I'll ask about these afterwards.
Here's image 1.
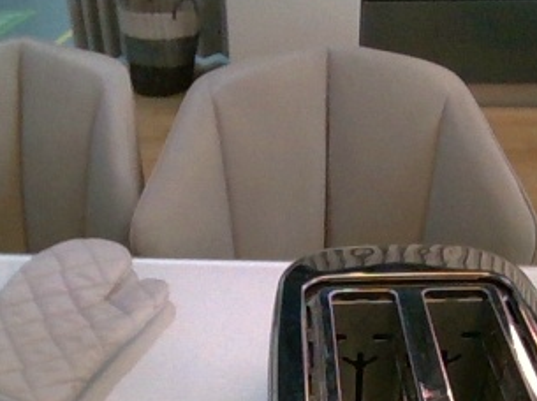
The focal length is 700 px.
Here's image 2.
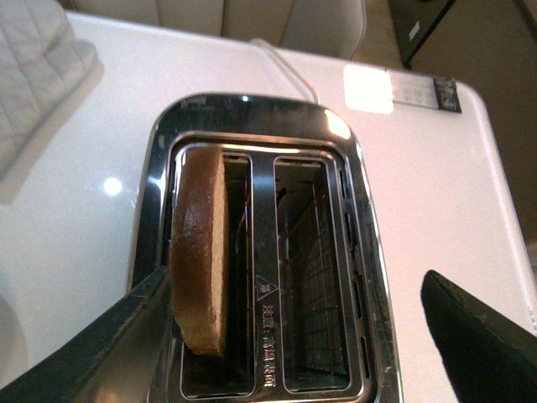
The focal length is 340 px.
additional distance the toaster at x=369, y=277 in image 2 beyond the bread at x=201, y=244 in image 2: 73 mm.
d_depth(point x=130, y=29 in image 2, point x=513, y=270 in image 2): 91 mm.
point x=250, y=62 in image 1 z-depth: 944 mm.
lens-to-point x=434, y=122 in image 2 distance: 610 mm.
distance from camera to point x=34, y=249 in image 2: 377 mm.
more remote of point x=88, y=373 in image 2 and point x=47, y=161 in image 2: Point x=47, y=161 in image 2.
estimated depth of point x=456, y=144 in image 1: 896 mm.
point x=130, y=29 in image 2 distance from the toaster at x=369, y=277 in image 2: 596 mm.
